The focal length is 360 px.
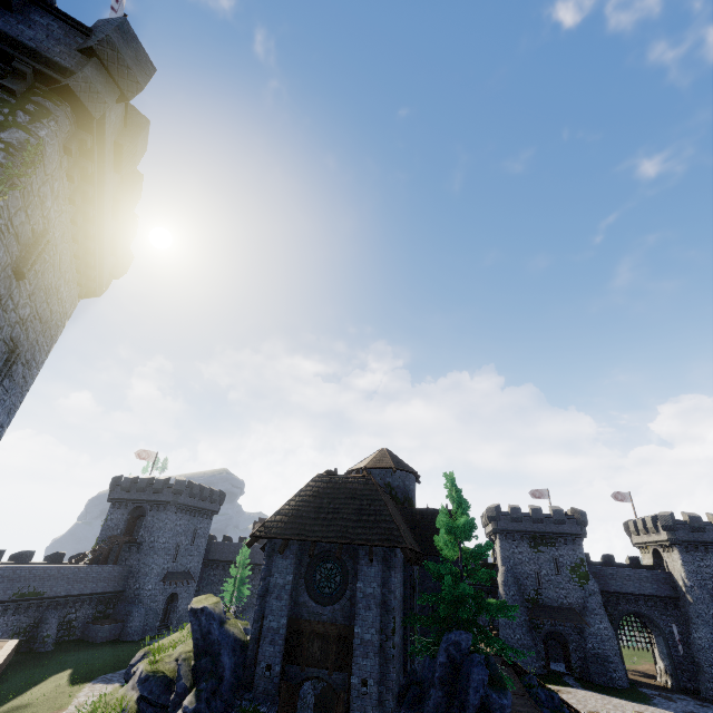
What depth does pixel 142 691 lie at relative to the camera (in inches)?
540

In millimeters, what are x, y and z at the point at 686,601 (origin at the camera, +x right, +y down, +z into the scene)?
(37584, 27823, 40562)

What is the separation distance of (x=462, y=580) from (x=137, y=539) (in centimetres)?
4523

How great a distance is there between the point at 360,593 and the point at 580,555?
42.7m

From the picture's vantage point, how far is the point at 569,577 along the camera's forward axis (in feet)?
141

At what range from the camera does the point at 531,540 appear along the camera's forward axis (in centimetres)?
4534

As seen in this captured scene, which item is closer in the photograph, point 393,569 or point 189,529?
point 393,569

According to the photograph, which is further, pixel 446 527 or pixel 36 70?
pixel 446 527

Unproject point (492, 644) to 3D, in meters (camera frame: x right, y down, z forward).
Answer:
(5.41, 11.42, 14.14)

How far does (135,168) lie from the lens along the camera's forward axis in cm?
1326

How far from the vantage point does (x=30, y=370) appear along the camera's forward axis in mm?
13594

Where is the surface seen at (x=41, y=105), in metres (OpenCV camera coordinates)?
(-7.97, -6.36, 9.02)

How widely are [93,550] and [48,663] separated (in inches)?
482

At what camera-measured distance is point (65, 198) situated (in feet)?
36.3

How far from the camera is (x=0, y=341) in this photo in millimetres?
10383

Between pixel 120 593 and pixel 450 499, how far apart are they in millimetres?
45147

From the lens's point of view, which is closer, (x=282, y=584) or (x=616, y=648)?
(x=282, y=584)

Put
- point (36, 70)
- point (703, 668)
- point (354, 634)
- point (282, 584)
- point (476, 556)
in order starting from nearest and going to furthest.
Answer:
point (36, 70) → point (354, 634) → point (282, 584) → point (476, 556) → point (703, 668)

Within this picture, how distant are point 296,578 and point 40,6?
2071 centimetres

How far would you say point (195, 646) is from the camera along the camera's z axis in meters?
14.9

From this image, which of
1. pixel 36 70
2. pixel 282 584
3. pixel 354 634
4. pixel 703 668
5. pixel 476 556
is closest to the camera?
pixel 36 70

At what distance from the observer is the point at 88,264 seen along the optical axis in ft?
48.5

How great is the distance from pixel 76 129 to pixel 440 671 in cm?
2125
